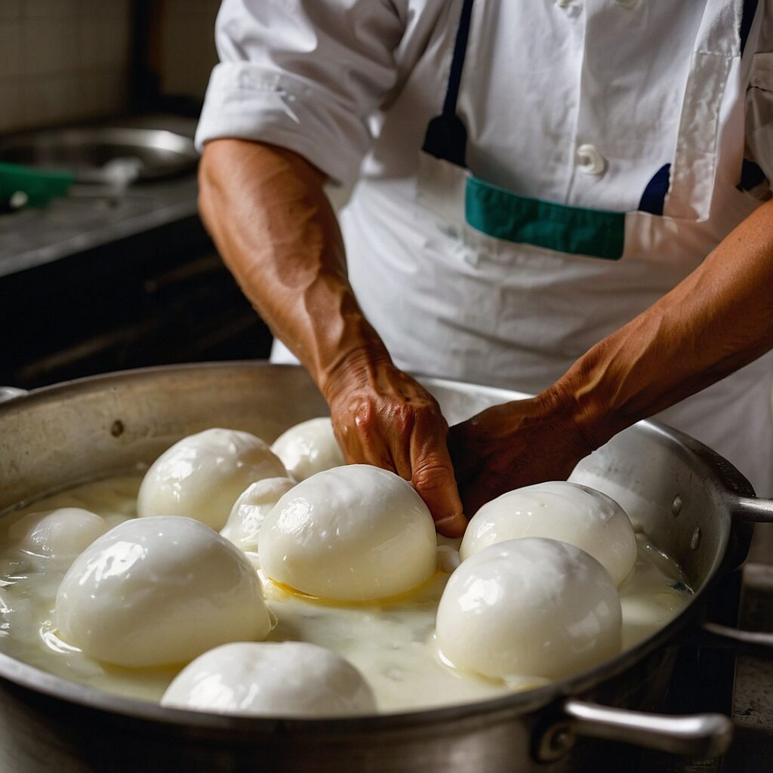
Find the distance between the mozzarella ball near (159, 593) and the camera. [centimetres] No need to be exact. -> Measured from the camera, the mozzarella ball near (159, 593) is 90cm away.
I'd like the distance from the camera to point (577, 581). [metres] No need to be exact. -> The depth of point (577, 581) is 0.90m.
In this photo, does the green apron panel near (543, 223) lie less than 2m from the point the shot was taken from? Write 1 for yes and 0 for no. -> 1
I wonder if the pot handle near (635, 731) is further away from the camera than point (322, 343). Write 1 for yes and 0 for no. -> 0
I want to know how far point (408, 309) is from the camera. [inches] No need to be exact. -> In this image, the depth of point (408, 309) is roughly 53in.
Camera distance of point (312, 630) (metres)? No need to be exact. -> From the viewpoint of this photo, point (312, 630) is 0.96m away.
